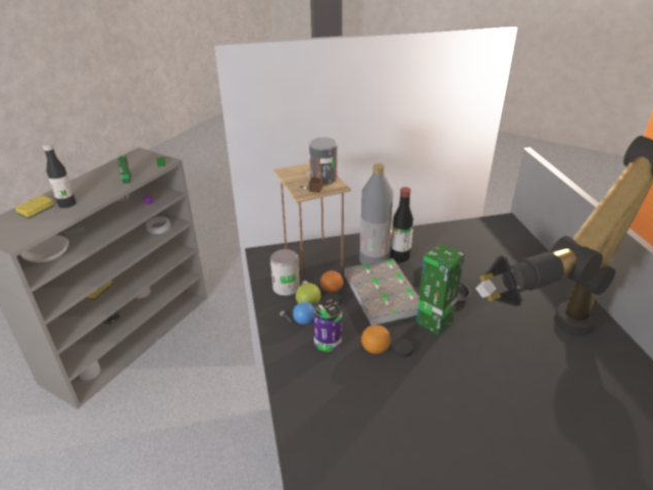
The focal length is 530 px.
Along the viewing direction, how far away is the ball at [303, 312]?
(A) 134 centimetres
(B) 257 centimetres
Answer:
A
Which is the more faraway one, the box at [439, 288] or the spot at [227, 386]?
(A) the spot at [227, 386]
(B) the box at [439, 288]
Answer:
A
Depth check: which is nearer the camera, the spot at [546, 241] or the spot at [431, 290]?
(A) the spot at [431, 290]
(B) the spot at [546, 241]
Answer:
A
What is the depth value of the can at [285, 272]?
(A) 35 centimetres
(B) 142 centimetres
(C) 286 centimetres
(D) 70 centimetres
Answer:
B
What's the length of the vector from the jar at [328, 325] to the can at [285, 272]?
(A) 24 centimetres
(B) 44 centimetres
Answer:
A
